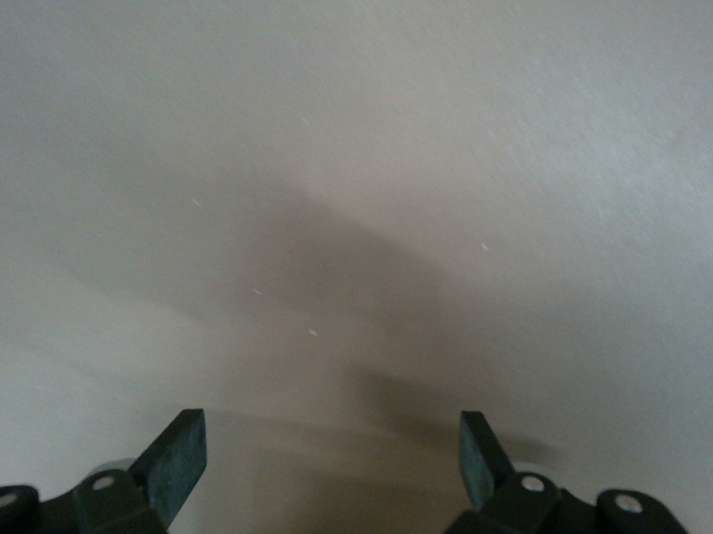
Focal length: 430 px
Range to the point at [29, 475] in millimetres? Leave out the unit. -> 290
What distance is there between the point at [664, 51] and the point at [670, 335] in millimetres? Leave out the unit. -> 128
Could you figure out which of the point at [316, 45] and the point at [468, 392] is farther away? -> point at [468, 392]
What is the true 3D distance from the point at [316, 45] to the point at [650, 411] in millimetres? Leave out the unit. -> 242
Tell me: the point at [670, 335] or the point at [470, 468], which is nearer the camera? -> point at [470, 468]
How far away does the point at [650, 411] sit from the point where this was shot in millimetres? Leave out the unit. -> 225
